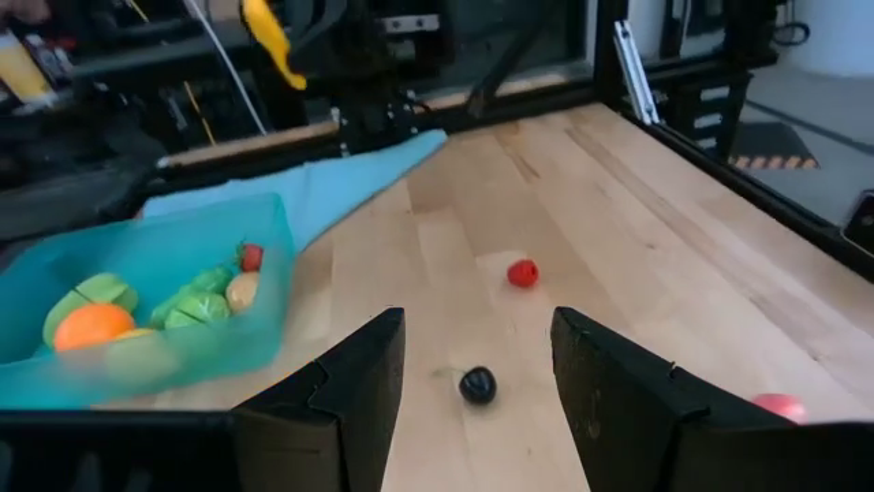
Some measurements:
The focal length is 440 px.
**Question:** What's the fingertip-to-target distance if the target is the dark cherry @ (478, 387)? No need to be exact.
**Answer:** 19 cm

**Question:** What's the fingertip-to-target distance if the target is the orange @ (96, 323)? No need to be exact.
**Answer:** 38 cm

**Question:** What's the fingertip-to-target distance if the target is the red strawberry @ (250, 253)? No need to be exact.
**Answer:** 38 cm

